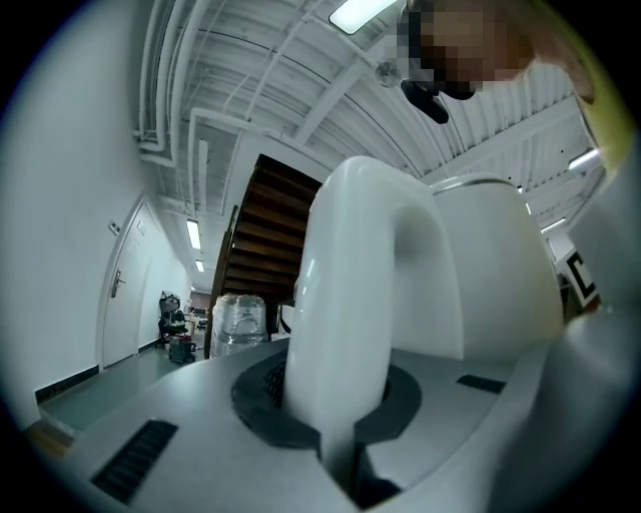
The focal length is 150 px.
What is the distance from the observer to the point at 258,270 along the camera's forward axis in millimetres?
2581

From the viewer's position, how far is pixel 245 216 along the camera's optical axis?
191.9cm

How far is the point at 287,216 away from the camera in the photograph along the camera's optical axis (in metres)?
2.14

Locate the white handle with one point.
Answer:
[350,291]

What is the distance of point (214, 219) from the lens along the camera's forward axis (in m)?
2.35

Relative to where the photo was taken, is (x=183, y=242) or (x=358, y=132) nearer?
(x=358, y=132)

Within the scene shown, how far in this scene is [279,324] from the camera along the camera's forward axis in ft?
6.17

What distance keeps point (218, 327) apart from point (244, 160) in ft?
5.99

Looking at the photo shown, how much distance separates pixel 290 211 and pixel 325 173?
2.414ft

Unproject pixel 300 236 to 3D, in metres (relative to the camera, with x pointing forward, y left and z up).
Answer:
(2.453, 0.313, 0.334)

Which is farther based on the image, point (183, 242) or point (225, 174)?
point (183, 242)

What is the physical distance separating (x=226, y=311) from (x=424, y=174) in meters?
3.12

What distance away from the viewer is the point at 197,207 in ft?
6.52

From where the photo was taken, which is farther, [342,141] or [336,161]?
[336,161]

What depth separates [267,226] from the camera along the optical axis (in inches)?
83.55

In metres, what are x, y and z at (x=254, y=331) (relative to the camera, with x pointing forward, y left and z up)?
(1.515, 0.726, -0.825)

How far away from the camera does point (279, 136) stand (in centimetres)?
120.2

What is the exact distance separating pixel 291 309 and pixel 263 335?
0.46 m
